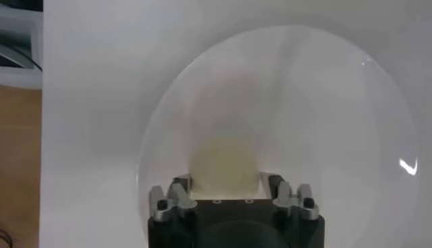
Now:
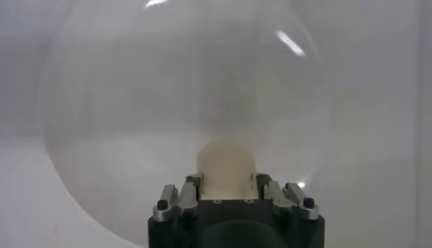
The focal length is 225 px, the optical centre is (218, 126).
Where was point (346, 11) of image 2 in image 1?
out of view
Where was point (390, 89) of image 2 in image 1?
out of view
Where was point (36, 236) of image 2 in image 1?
out of view
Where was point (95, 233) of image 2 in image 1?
out of view
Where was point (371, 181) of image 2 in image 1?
out of view
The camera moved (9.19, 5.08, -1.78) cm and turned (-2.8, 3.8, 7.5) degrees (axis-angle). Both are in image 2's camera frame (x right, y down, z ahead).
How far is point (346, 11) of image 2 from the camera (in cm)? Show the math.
Match in image 1: out of view, so can't triangulate
Estimated depth: about 28.0 cm
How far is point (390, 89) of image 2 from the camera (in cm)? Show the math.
Match in image 1: out of view, so can't triangulate
Estimated depth: about 31.2 cm
